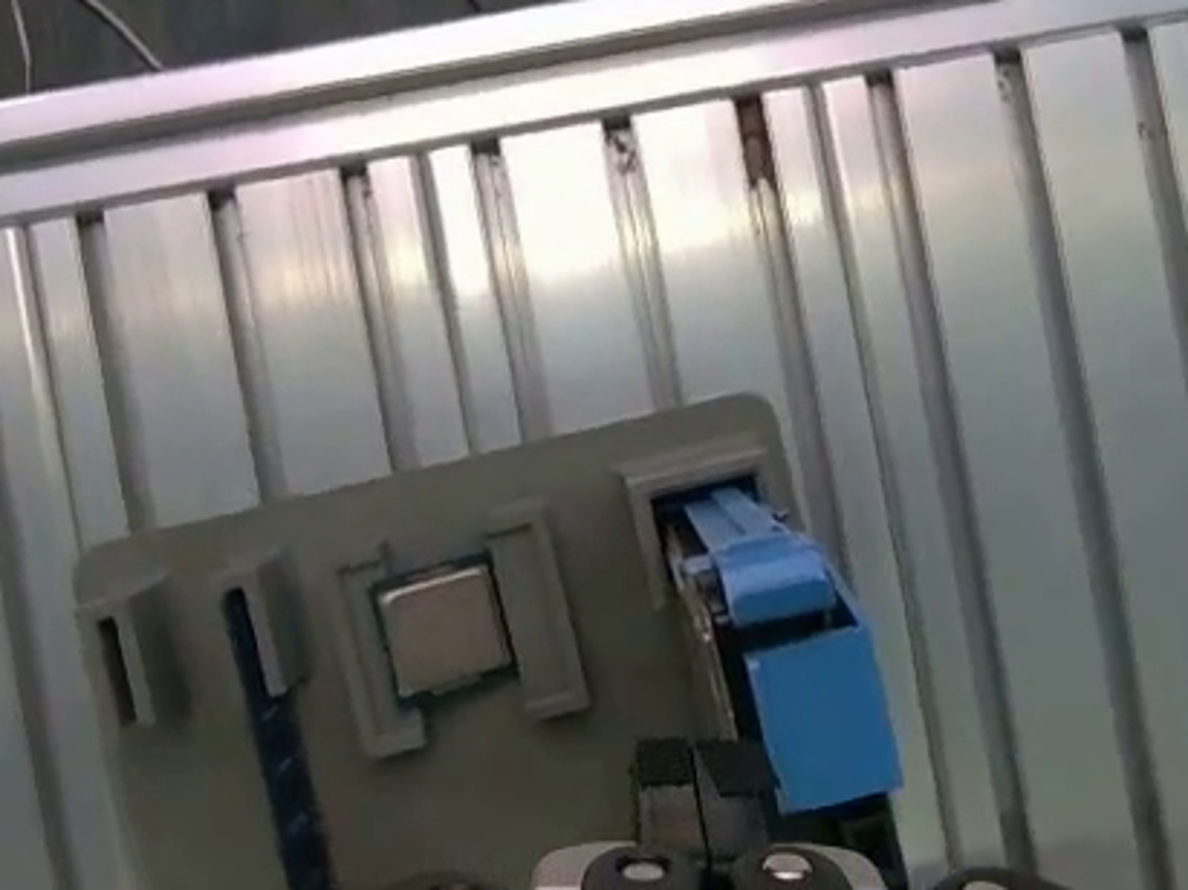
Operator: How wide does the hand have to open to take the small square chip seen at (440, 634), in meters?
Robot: 0.033 m
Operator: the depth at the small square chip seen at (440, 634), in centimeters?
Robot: 32.0 cm
